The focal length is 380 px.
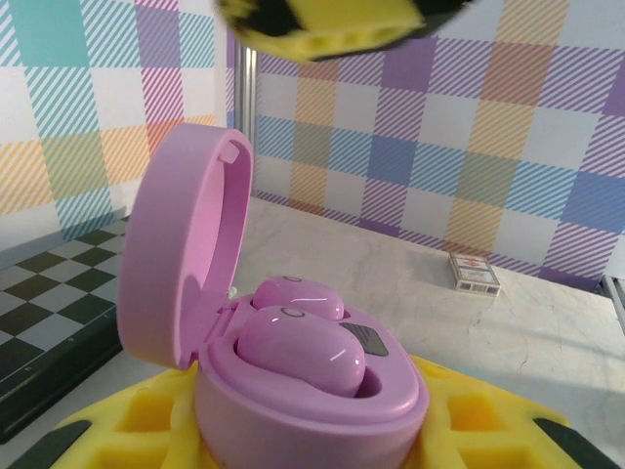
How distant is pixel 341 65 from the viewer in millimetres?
731

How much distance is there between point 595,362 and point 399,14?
49.1 cm

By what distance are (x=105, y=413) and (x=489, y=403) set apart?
6.5 centimetres

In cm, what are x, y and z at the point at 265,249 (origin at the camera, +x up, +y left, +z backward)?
(-2.2, 6.8, -62.3)

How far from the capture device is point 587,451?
5.4 centimetres

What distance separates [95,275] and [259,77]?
556 millimetres

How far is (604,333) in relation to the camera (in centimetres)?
49.1

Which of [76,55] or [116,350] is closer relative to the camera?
[116,350]

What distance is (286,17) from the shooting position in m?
0.109

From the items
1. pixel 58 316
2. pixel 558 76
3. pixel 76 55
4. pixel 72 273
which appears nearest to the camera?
pixel 58 316

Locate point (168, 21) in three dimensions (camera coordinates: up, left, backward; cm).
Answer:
(35.7, 23.0, -63.1)

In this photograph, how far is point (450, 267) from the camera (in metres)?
0.617

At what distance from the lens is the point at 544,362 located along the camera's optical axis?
43.3 cm

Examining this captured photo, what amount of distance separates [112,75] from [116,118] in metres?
0.062

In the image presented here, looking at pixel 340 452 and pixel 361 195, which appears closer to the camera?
pixel 340 452

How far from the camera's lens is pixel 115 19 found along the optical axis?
550mm

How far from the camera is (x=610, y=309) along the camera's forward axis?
54.6 centimetres

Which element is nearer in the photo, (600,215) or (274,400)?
(274,400)

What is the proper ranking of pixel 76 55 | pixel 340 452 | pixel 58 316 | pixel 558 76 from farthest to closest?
pixel 558 76 > pixel 76 55 > pixel 58 316 > pixel 340 452

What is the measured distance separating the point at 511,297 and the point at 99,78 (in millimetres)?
678

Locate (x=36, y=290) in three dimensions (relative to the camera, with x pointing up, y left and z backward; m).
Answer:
(-0.059, 0.291, -0.409)

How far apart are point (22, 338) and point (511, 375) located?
486 mm

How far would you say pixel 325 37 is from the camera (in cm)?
12.1
